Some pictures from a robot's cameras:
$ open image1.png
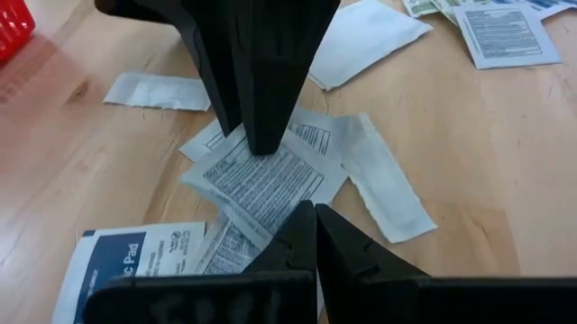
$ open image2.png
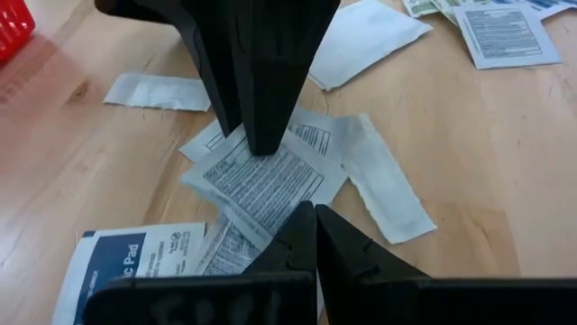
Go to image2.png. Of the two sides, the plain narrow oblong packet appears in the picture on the right.
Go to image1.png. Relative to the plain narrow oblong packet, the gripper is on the left.
